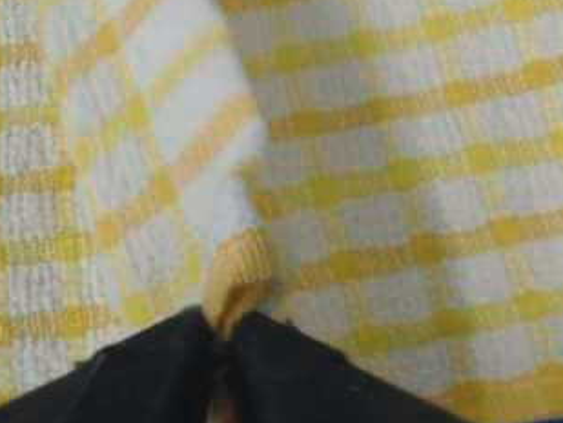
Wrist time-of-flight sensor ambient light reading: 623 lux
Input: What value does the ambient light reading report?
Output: The ambient light reading is 623 lux.
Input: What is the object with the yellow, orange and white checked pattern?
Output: It is a piece of woven cloth that resembles a kitchen towel.
Input: distance from camera to the surface at 405,203?
Output: approximately 19.5 centimeters
Input: What's the distance to the towel at 480,117 from the camera position?
Output: approximately 20.1 centimeters
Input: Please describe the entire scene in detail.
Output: A white cloth with a checked pattern of yellow and orange stripes fills most of the view. Two dark gripper fingers at the bottom of the image meet at a raised fold of the fabric. The cloth is slightly blurred and has soft folds.
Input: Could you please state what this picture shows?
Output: The picture shows a close view of dark gripper fingers pinching a fold of a white cloth with yellow and orange checks.
Input: Could you estimate how far the surface at 421,199 is from the camera?
Output: approximately 19.5 centimeters
